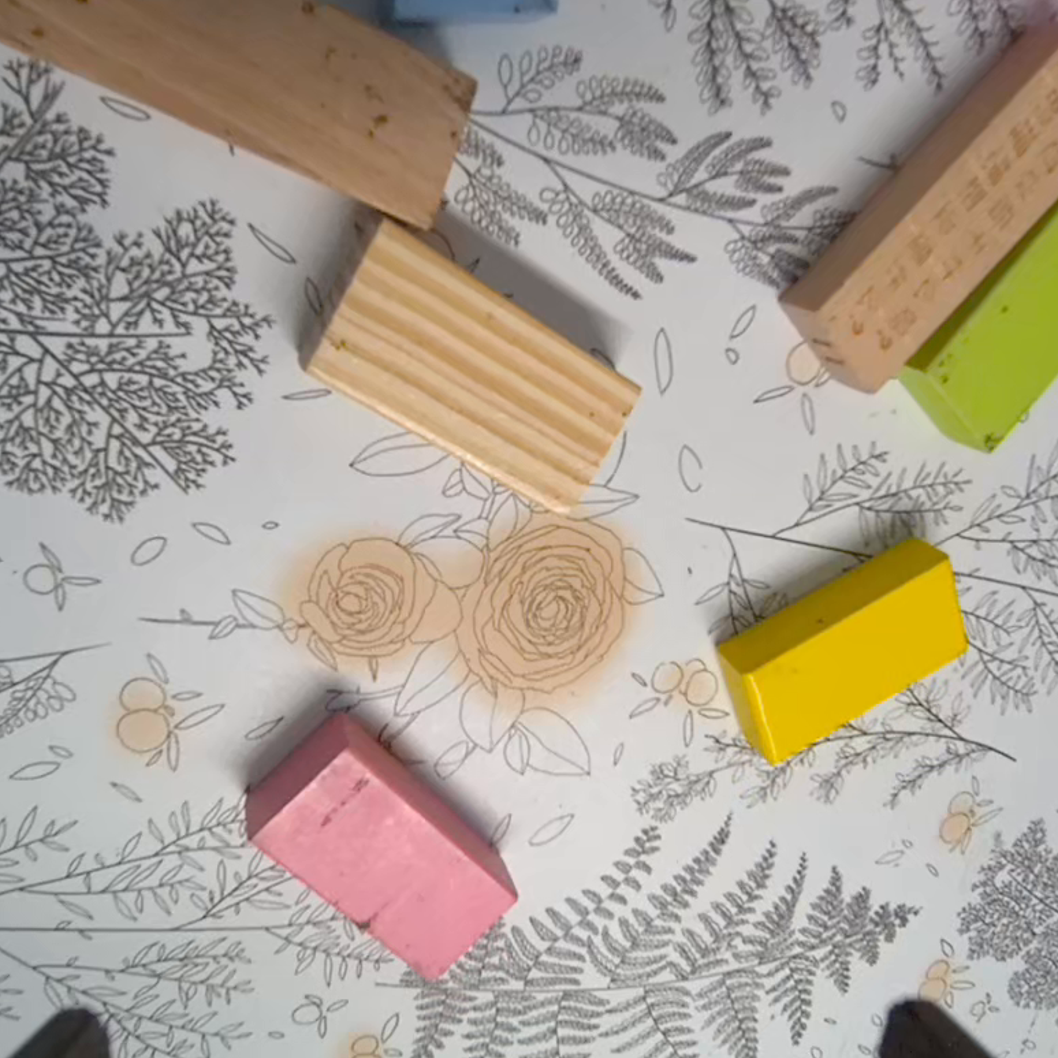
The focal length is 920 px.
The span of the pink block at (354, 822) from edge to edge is 0.031 meters.
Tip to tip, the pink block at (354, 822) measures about 0.062 meters.
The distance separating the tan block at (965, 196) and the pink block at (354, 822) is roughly 0.175 meters.
